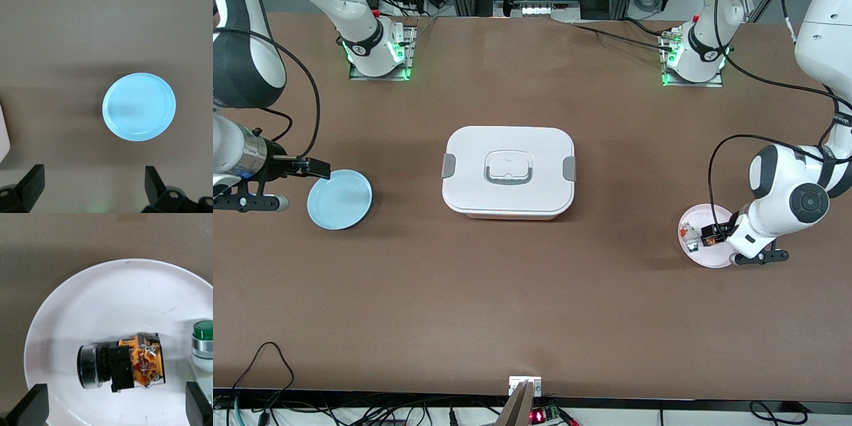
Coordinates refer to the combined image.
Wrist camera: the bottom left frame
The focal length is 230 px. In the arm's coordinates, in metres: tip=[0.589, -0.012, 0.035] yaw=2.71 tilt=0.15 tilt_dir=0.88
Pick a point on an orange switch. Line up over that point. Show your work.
Orange switch: at (126, 367)
Spot straight below the gripper: (120, 376)
Error right in the image ≈ 0.005 m
Error up in the image ≈ 0.008 m
Image right, in the arm's axes = (cos(yaw), sin(yaw)) = (cos(2.71), sin(2.71)) = (-0.908, 0.418)
Image up, in the arm's axes = (-sin(yaw), cos(yaw)) = (-0.418, -0.908)
Move = error right * image right + error up * image up = 0.005 * (-0.908, 0.418) + 0.008 * (-0.418, -0.908) = (-0.008, -0.005) m
Goal = tip + move = (0.589, -0.012) + (-0.008, -0.005) = (0.581, -0.017) m
Length of the move = sqrt((-0.008)^2 + (-0.005)^2) = 0.009 m
Lined up before the move (within 0.02 m)? 0.009 < 0.02, so yes
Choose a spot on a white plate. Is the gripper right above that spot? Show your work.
White plate: at (90, 297)
Spot straight below the gripper: (120, 376)
Error right in the image ≈ -0.026 m
Error up in the image ≈ 0.056 m
Image right, in the arm's axes = (cos(yaw), sin(yaw)) = (cos(2.71), sin(2.71)) = (-0.908, 0.418)
Image up, in the arm's axes = (-sin(yaw), cos(yaw)) = (-0.418, -0.908)
Move = error right * image right + error up * image up = -0.026 * (-0.908, 0.418) + 0.056 * (-0.418, -0.908) = (0.000, -0.062) m
Goal = tip + move = (0.589, -0.012) + (0.000, -0.062) = (0.589, -0.074) m
Length of the move = sqrt(0.000^2 + (-0.062)^2) = 0.062 m
Lined up (within 0.02 m)? 0.062 >= 0.02, so no
